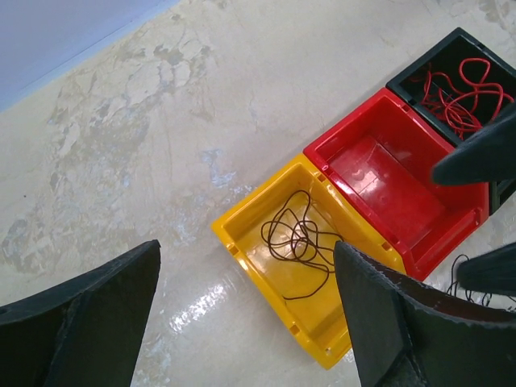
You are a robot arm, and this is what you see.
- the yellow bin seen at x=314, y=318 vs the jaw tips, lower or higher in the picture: lower
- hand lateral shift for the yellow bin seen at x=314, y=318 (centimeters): right: 6.6
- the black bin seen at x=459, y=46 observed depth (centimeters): 35.9
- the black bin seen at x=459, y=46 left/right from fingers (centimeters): right: 23.8
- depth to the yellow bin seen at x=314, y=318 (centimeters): 34.6
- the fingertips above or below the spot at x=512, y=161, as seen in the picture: below
